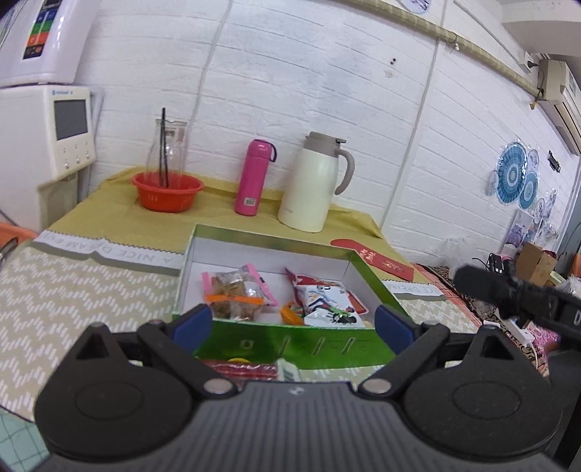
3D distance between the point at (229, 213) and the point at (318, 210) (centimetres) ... 23.5
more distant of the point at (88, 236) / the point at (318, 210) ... point at (318, 210)
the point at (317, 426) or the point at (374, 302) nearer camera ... point at (317, 426)
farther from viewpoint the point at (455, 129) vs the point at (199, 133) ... point at (455, 129)
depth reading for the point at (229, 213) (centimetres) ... 69.0
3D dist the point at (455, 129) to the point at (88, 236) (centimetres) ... 114.5
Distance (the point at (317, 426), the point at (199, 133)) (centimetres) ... 75.3
